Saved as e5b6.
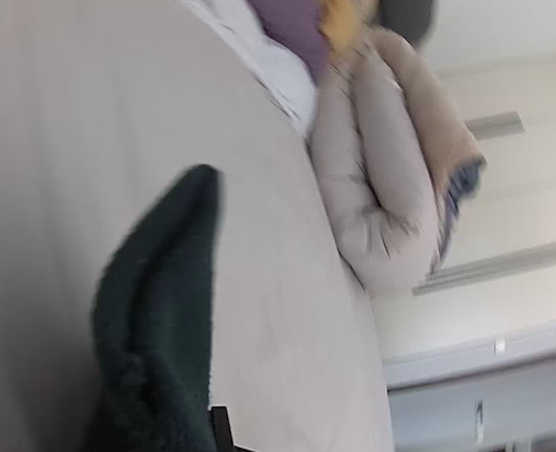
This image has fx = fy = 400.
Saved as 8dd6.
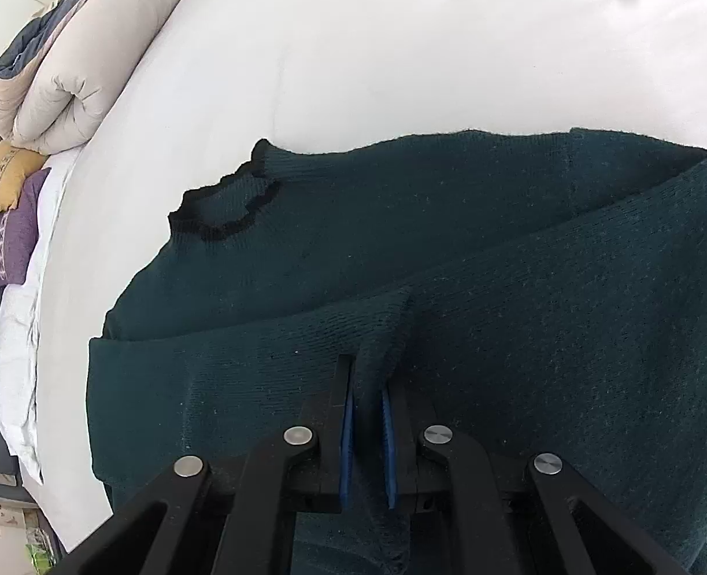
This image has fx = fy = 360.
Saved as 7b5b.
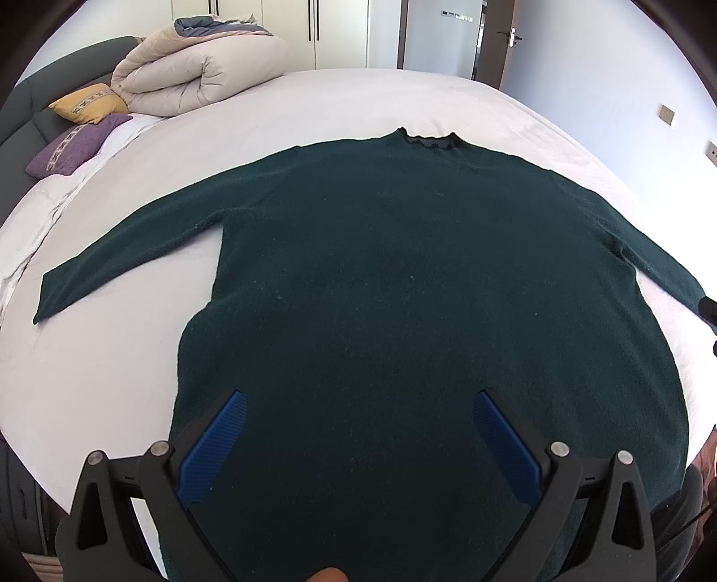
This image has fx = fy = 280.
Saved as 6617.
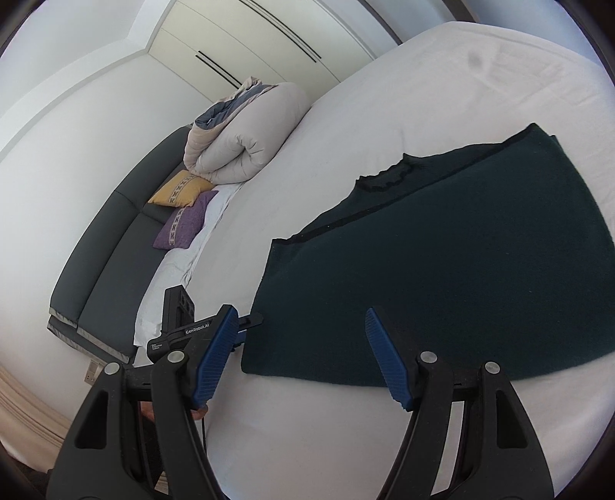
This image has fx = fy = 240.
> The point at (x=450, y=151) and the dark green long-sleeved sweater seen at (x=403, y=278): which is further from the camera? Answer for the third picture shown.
point at (x=450, y=151)
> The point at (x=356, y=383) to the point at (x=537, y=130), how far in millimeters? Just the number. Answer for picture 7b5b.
646
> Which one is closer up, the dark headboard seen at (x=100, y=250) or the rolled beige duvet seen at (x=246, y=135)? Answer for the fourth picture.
rolled beige duvet
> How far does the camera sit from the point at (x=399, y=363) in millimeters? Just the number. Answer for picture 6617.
74
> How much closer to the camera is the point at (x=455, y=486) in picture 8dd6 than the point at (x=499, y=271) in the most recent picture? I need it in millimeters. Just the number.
73
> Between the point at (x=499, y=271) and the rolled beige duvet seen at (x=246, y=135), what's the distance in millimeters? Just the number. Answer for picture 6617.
1115
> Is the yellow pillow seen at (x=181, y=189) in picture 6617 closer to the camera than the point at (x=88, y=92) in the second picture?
No.
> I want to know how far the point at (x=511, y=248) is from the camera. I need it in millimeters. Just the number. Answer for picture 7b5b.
190
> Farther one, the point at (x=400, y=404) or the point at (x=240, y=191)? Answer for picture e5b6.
point at (x=400, y=404)
